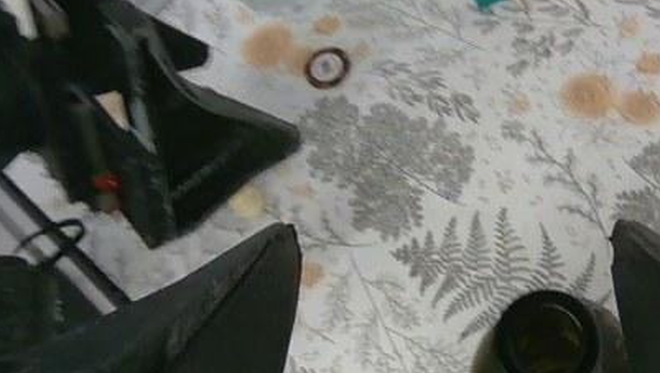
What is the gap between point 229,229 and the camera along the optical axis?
578 mm

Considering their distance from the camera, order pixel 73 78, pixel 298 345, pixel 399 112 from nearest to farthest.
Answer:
1. pixel 73 78
2. pixel 298 345
3. pixel 399 112

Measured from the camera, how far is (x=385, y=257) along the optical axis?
0.524 metres

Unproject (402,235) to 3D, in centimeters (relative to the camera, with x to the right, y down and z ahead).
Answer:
(5.5, 3.6, 52.6)

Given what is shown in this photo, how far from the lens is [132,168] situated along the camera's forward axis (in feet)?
0.940

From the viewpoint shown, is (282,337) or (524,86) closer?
(282,337)

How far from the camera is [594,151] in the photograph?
499 millimetres

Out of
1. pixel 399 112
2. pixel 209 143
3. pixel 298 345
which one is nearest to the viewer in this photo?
pixel 209 143

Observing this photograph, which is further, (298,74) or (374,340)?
(298,74)

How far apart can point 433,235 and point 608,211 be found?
127mm

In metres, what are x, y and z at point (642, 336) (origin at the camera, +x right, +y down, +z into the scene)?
(0.056, 0.027, 0.121)

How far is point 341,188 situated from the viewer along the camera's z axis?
21.96 inches

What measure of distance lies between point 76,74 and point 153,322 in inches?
7.94

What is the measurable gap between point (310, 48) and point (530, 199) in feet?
0.777

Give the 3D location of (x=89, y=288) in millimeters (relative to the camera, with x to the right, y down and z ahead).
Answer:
(-182, 78, 598)

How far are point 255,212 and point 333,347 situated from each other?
12.5 centimetres

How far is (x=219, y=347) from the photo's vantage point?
0.357ft

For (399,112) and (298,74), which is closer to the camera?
(399,112)

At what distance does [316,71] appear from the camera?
0.607 m

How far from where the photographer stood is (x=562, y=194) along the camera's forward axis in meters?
0.495

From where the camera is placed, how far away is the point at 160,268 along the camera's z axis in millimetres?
585

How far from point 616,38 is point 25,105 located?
42.3 centimetres

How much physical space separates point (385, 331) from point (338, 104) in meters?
0.191
